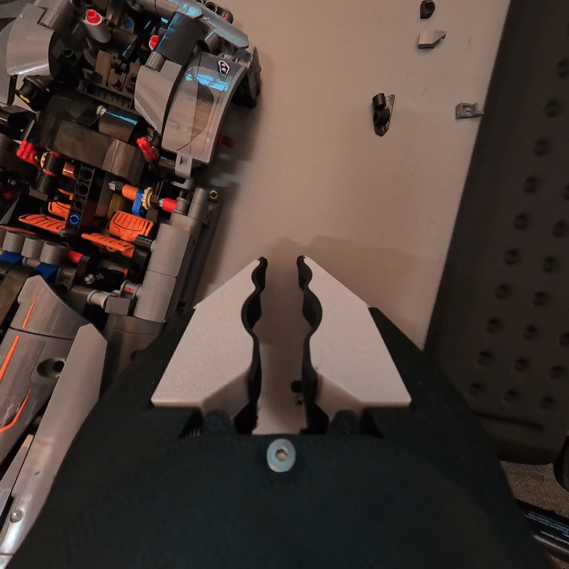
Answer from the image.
Q: Camera distance of the dark perforated case near x=524, y=214? In centimetres, please.
A: 14.8 cm
Q: is the surface at x=358, y=19 more distant from the lens than the surface at x=8, y=26
Answer yes or no.
A: yes
Q: Estimate how far from the lens the surface at x=566, y=551 is. In centimetres, please.
A: 19.2 cm
Q: In this picture, how far from the camera is the surface at x=281, y=156? In centimetres, please.
A: 16.2 cm
Q: Compare the depth of the surface at x=44, y=351 and the surface at x=94, y=261. Which is farther?
A: the surface at x=94, y=261
Q: distance camera the surface at x=110, y=256
In centimetres, please.
A: 15.0 cm
